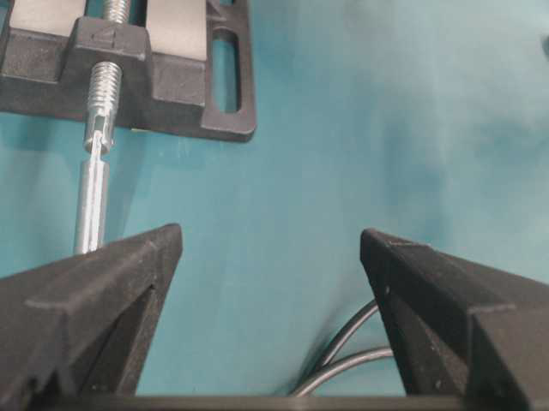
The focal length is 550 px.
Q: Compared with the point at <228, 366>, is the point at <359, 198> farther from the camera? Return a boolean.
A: true
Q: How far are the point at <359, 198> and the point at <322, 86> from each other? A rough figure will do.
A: From the point at <359, 198> to the point at <322, 86> it is 3 in.
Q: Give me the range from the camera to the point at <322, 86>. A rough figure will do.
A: The distance between the camera and the point at <322, 86> comes out to 14 in.
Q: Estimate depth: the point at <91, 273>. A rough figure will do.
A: In this image, the depth of the point at <91, 273> is roughly 4 in.
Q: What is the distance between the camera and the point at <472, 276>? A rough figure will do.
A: The estimated depth of the point at <472, 276> from the camera is 4 in.
